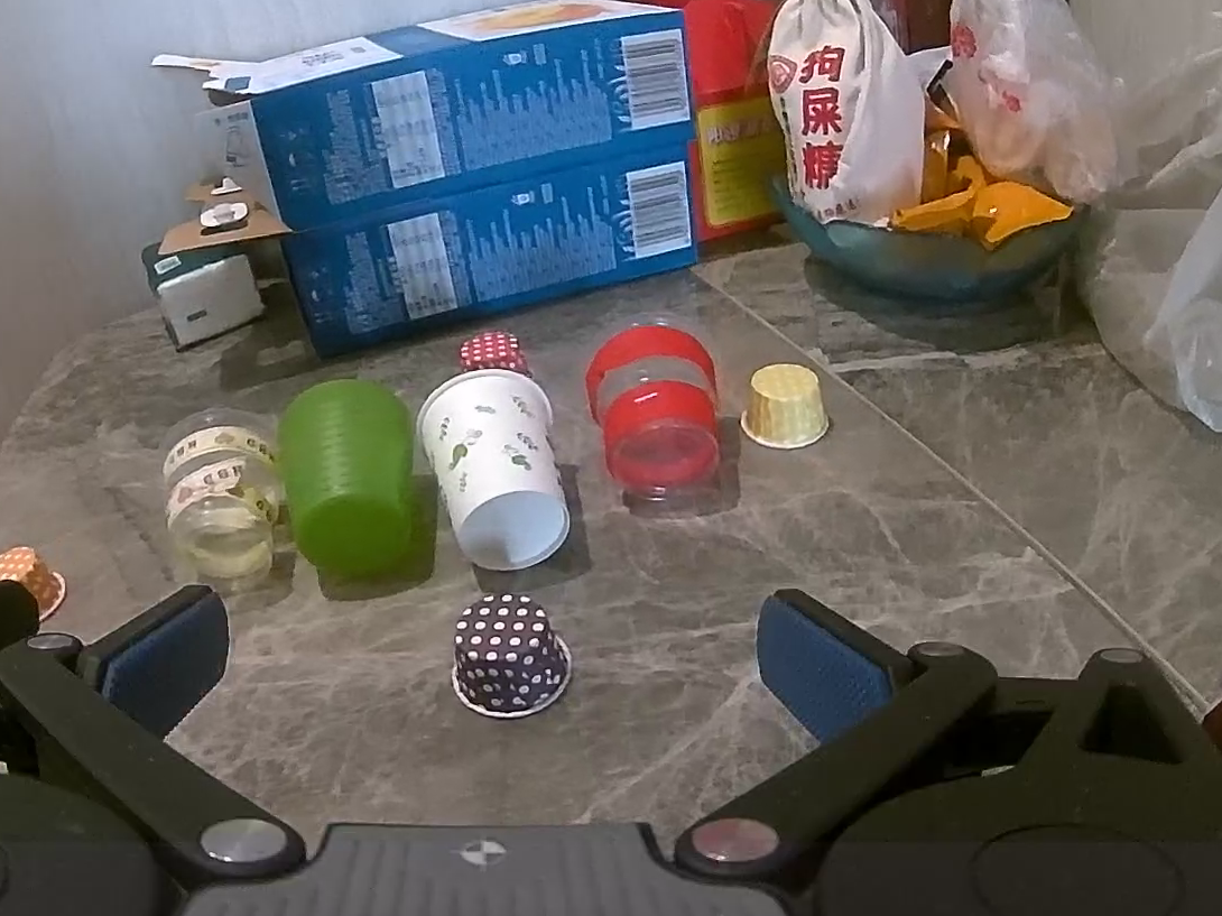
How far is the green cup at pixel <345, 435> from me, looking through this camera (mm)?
404 millimetres.
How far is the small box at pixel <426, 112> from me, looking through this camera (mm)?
541 millimetres.
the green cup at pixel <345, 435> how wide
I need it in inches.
Around 2.5 inches across.
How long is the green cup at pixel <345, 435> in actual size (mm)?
Looks like 99 millimetres.
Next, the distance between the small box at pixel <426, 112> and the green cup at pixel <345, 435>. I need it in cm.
Close to 25.3 centimetres.
